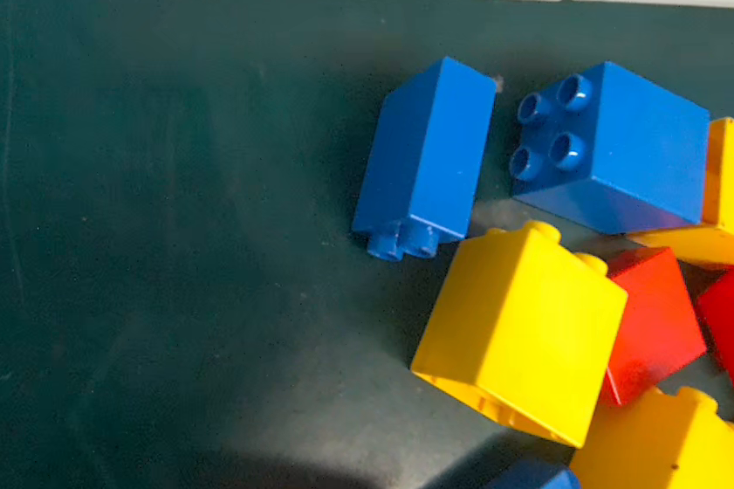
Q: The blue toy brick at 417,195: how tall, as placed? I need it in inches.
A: ~1.2 inches
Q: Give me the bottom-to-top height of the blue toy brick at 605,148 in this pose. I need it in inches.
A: ~1.2 inches
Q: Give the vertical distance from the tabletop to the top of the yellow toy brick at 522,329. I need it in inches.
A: ~1.2 inches
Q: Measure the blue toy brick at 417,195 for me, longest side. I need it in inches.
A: ~1.8 inches
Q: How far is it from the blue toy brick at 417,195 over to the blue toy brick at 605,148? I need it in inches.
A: ~2.2 inches
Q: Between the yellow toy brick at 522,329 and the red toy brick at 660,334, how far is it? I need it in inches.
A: ~2.6 inches
